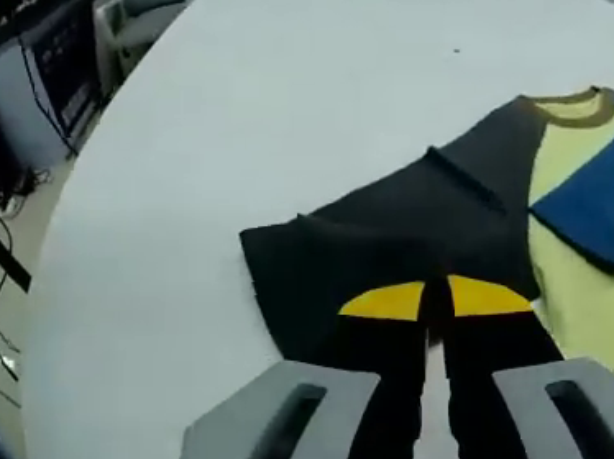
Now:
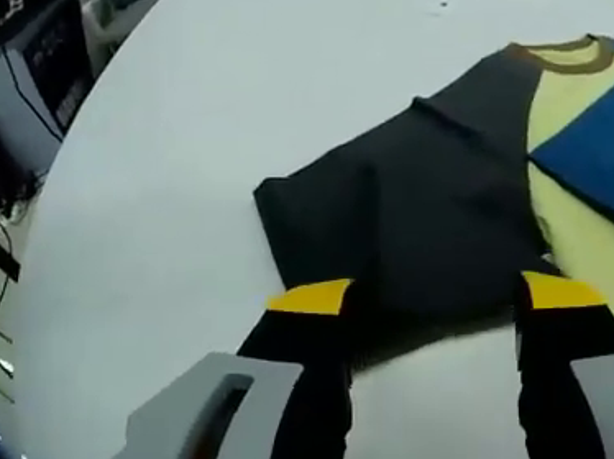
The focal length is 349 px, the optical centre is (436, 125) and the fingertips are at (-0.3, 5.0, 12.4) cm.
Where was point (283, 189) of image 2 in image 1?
[303, 228]
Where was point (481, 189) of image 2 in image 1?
[483, 239]
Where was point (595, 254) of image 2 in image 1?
[583, 301]
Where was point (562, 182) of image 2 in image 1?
[558, 233]
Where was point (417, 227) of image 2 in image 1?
[425, 270]
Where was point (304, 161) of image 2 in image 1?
[323, 201]
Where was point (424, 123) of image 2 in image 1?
[435, 173]
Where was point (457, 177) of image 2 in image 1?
[463, 226]
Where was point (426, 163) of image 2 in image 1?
[435, 211]
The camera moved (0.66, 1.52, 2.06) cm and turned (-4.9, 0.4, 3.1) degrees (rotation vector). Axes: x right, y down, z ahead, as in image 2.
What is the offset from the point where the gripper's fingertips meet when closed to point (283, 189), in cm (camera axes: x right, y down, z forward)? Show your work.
Same point in image 1: (303, 228)
Lens distortion: large, but it mostly cancels out here
With the camera's turn undone = (303, 228) rotated by (4.9, -0.4, -3.1) degrees = (308, 203)
Parallax in x = 308 − 283 = 25 px
Pixels from centre = 308 − 436 = -128 px
Depth = (focal length × move right − pixels from centre × move ahead) / parallax = (349 × 0.66 − (-128) × 2.06) / 25 = (230.34 − (-263.68)) / 25 = 494.02 / 25 = 19.8 cm
Right of the camera ≈ -9.5 cm
Down from the camera ≈ 3.9 cm
Offset = (right, down, depth) − fingertips = (-9.5, 3.9, 19.8) − (-0.3, 5.0, 12.4) = (-9.2, -1.1, 7.4) cm
Between the fingers? no
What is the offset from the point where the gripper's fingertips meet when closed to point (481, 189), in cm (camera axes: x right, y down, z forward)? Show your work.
Same point in image 1: (483, 239)
Lens distortion: too large to triangulate
Depth ≈ 20.2 cm
Right of the camera = (x − centre x) × depth / focal length = (481 − 436) × 20.2 / 349 = 2.6 cm
Down from the camera = (y − centre y) × depth / focal length = (189 − 125) × 20.2 / 349 = 3.7 cm
Offset = (right, down, depth) − fingertips = (2.6, 3.7, 20.2) − (-0.3, 5.0, 12.4) = (2.9, -1.3, 7.8) cm
Between the fingers? no
